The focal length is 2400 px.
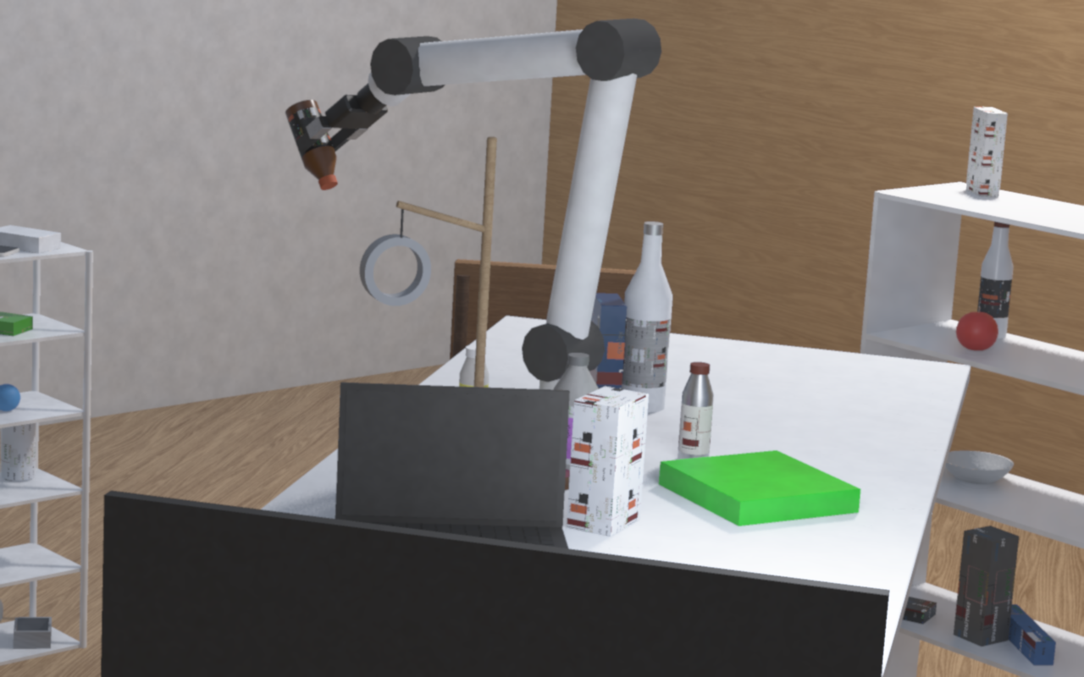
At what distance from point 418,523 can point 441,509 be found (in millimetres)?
35

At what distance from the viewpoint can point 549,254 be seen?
793.0 centimetres

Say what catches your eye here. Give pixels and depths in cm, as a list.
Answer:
- box [759,487]: 332.5 cm

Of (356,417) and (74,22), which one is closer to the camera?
(356,417)

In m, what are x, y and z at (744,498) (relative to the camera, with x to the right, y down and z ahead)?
(0.277, 0.218, 3.272)

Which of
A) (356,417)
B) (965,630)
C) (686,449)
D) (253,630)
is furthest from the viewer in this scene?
(965,630)

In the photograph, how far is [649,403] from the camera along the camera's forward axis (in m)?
3.84

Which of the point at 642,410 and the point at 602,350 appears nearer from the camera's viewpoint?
the point at 642,410

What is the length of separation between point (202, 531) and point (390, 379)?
4824 mm

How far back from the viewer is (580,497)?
10.478ft

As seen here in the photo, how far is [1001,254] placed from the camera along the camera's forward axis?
460.6cm

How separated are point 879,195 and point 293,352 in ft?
10.25

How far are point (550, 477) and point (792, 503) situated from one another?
361 millimetres

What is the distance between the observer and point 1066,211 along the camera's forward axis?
14.613 ft

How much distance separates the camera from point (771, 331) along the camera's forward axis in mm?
7243

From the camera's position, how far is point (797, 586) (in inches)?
100.04

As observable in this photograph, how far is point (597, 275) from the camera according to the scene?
365.7cm

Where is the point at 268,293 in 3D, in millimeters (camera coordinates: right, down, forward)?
(-821, -136, 7209)
